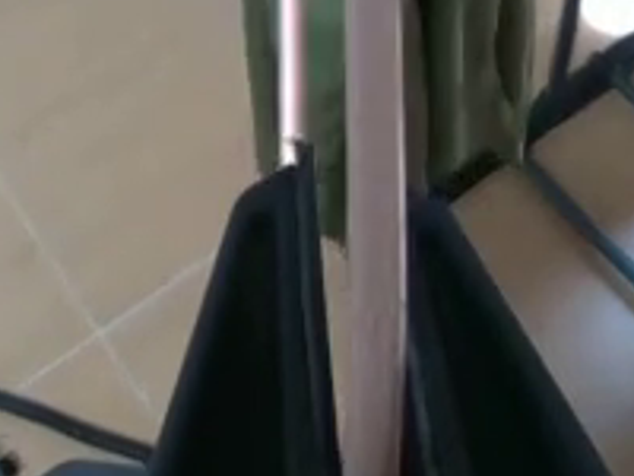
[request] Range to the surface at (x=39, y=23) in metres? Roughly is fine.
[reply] 1.5 m
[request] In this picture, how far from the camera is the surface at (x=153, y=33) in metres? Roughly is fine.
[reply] 1.4 m
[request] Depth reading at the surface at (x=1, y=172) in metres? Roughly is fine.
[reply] 1.4 m
